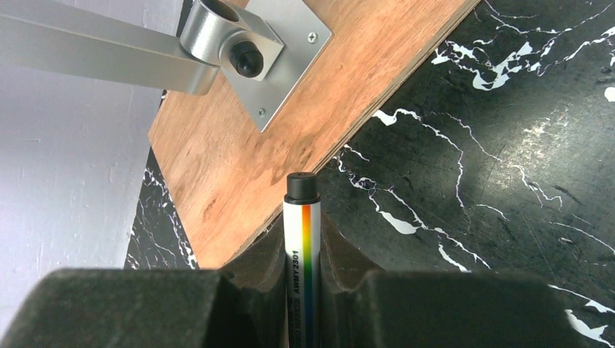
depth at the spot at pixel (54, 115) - 371 mm.
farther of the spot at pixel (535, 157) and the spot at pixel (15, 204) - The spot at pixel (15, 204).
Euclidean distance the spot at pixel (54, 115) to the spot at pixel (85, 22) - 264 mm.
